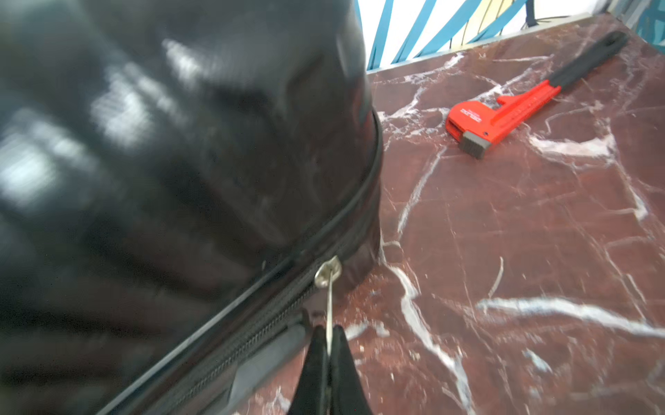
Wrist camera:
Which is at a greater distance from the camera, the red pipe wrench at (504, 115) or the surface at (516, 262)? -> The red pipe wrench at (504, 115)
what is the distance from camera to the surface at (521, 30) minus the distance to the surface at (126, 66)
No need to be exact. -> 29cm
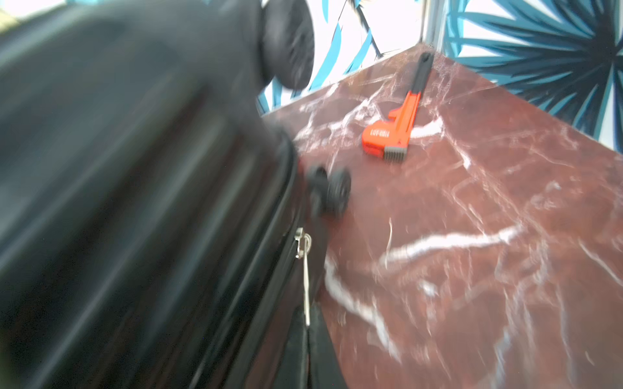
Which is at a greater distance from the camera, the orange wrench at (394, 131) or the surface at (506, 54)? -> The surface at (506, 54)
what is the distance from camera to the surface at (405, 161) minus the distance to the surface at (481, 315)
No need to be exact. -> 10cm
